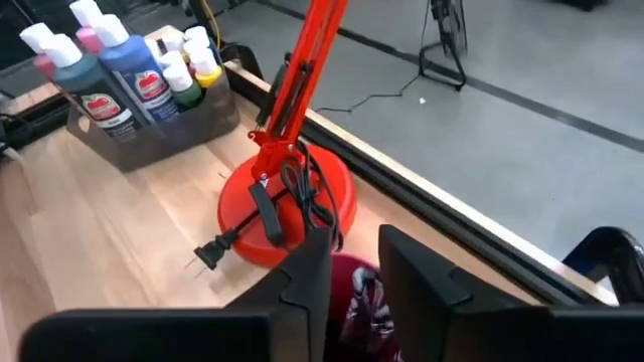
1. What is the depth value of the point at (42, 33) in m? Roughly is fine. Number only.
0.4
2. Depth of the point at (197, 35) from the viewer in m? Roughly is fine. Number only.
0.4
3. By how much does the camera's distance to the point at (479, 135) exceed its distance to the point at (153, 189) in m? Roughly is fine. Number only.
1.1
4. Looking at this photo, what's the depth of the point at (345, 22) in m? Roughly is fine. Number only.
2.4
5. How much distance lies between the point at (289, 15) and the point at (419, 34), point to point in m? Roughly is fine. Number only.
1.0
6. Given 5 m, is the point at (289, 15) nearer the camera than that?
Yep.
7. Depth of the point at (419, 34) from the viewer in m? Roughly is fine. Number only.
2.1
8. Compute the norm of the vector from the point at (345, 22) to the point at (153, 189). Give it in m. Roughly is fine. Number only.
2.3
